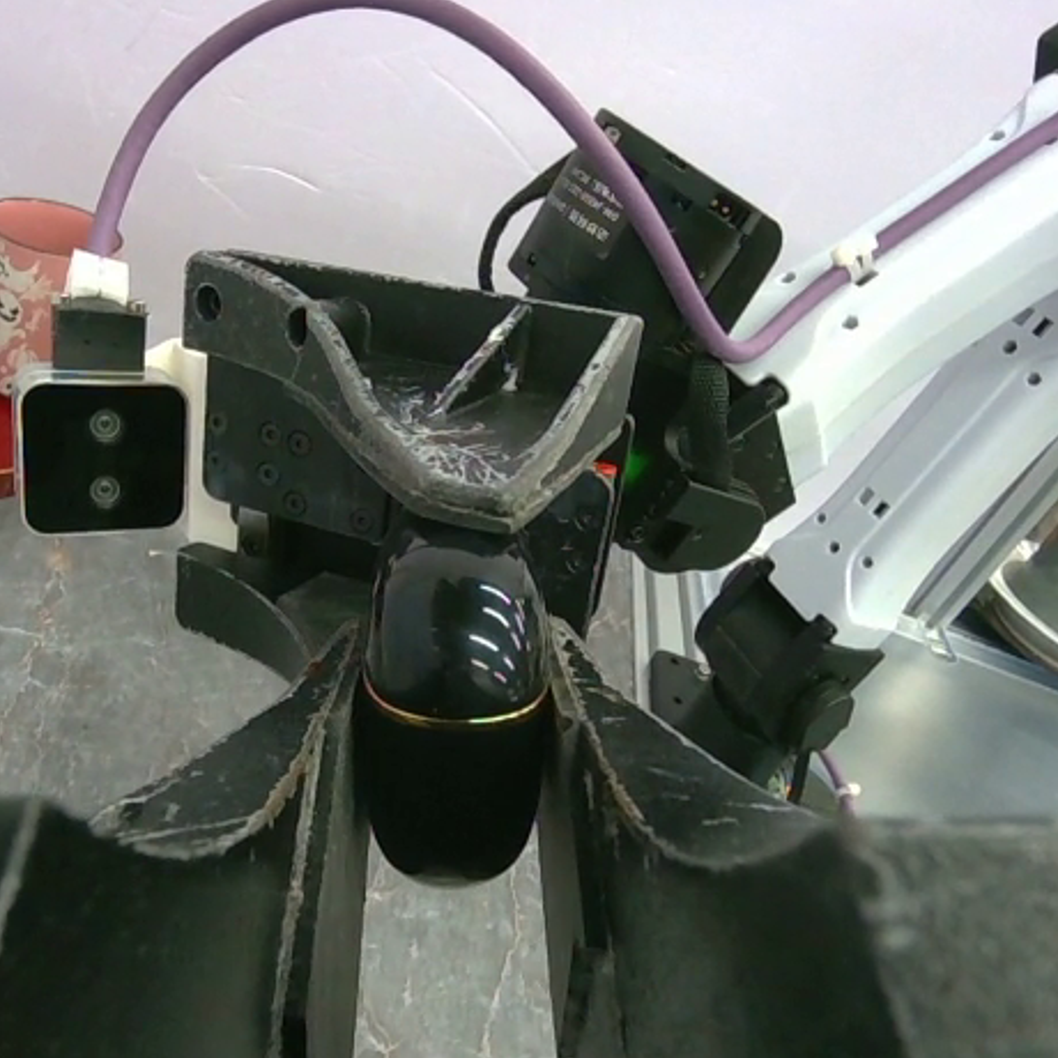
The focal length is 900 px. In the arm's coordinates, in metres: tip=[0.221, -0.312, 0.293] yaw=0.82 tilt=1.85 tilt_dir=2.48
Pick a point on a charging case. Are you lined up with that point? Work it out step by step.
Charging case: at (451, 698)
Spot straight below the gripper: (458, 639)
Offset right in the image ≈ -0.007 m
Offset up in the image ≈ -0.032 m
Image right, in the arm's axes = (cos(yaw), sin(yaw)) = (cos(0.82), sin(0.82)) = (0.682, 0.731)
Image up, in the arm's axes = (-sin(yaw), cos(yaw)) = (-0.731, 0.682)
Move = offset right × image right + offset up × image up = -0.007 × (0.682, 0.731) + (-0.032) × (-0.731, 0.682) = (0.019, -0.027) m
Target = tip + move = (0.221, -0.312) + (0.019, -0.027) = (0.240, -0.339) m
Distance to move = √(0.019² + (-0.027)²) = 0.033 m
Lined up (within 0.02 m)? 0.033 ≥ 0.02, so no
